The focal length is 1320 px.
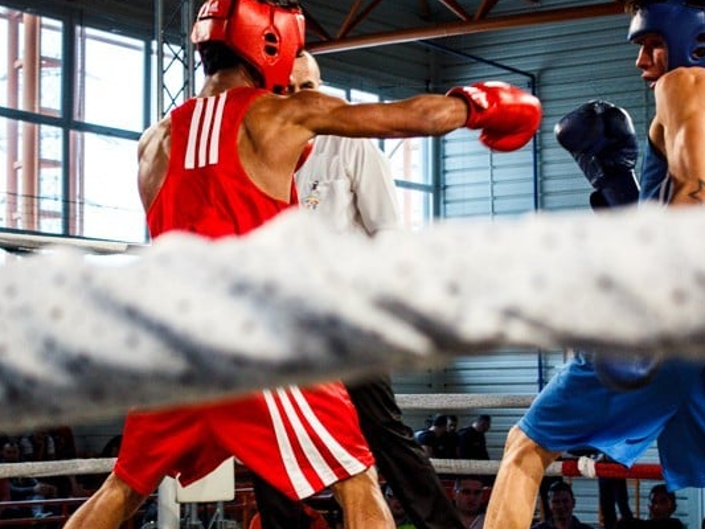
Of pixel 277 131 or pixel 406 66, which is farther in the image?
pixel 406 66

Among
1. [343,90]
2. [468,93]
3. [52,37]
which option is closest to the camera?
[468,93]

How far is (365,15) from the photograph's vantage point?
532 inches

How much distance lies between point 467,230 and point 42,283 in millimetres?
216

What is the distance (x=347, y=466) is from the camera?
2.28m

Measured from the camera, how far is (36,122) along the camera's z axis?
1165 cm

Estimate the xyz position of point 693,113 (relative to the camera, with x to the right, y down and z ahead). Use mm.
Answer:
(604, -268, 2350)

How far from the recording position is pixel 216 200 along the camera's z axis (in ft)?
7.60

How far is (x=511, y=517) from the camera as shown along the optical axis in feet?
7.95

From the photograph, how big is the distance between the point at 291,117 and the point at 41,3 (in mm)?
10342

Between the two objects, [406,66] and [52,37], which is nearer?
[52,37]

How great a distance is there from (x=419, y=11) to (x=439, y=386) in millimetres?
4521

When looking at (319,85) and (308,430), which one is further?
(319,85)

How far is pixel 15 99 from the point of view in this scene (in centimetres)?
1155

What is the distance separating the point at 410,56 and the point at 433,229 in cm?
1567

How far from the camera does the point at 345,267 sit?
24.0 inches

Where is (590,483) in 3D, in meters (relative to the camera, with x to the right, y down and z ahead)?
(2.52, 2.32, 13.92)

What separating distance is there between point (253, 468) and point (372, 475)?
0.26m

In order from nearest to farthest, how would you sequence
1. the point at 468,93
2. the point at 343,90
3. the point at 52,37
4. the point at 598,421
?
the point at 468,93, the point at 598,421, the point at 52,37, the point at 343,90

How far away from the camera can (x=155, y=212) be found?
2.45m

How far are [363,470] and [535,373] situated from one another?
41.6ft

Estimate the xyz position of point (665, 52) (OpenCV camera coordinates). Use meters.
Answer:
(0.61, -0.41, 2.59)

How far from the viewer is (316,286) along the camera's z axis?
605mm
